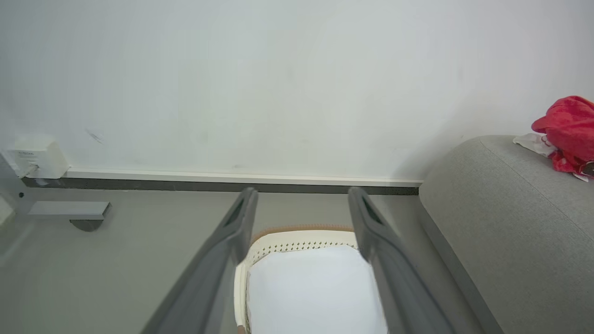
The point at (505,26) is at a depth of 19.5 inches.
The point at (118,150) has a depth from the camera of 23.0 inches.
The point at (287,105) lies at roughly 22.2 inches from the camera.
